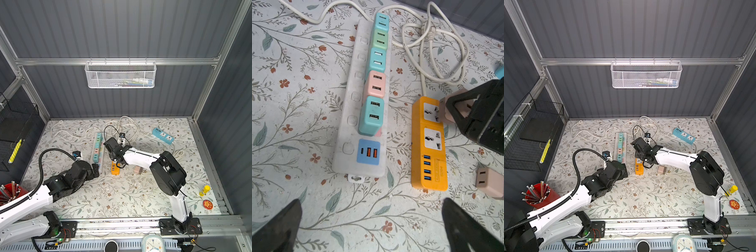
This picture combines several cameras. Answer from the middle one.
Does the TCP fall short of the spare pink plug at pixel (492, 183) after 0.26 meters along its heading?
No.
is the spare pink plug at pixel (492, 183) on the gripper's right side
Yes.
